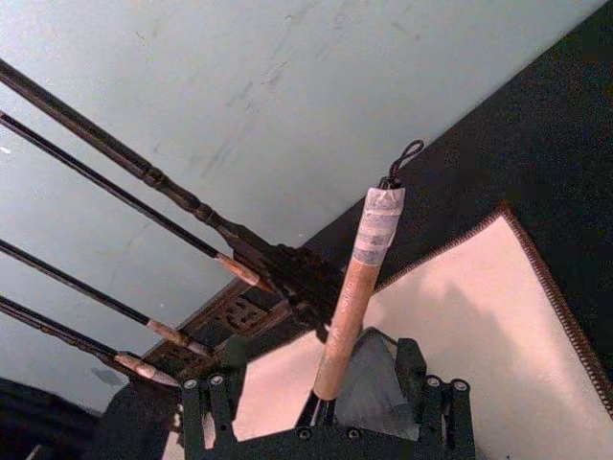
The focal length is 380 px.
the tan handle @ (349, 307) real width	1.3 cm
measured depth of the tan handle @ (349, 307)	16.7 cm
